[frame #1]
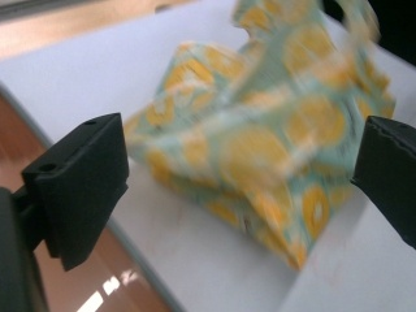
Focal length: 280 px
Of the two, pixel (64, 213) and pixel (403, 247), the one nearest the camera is pixel (64, 213).
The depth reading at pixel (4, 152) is 25 centimeters.
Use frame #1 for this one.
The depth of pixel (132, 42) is 39 centimeters.
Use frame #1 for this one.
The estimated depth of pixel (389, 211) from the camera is 8 centimeters.
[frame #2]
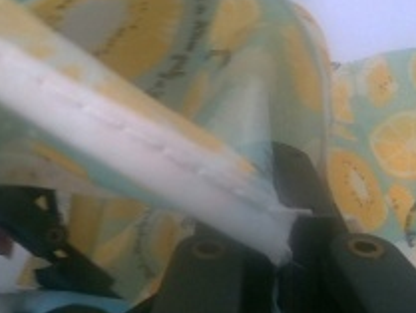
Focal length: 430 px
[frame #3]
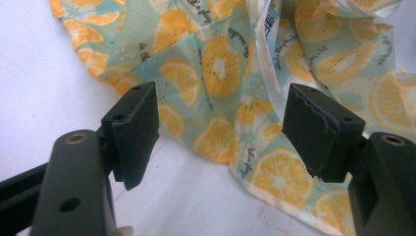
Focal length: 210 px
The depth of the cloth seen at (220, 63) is 15 centimeters.
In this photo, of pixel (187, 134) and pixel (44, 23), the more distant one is pixel (44, 23).
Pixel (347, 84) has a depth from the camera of 20 centimeters.
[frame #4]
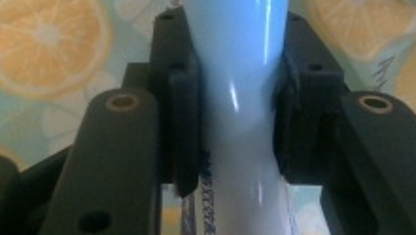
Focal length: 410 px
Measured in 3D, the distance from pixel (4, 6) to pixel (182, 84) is 12 centimeters.
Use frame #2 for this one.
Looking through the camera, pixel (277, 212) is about 9 centimeters away.
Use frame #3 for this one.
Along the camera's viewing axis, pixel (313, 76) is 21 centimeters out.
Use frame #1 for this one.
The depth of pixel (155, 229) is 24 centimeters.
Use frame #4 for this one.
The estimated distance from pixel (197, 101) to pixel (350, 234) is 4 centimeters.
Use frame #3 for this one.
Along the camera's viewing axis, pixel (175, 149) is 17 centimeters out.
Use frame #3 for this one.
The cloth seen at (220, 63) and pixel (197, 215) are 11 centimeters apart.
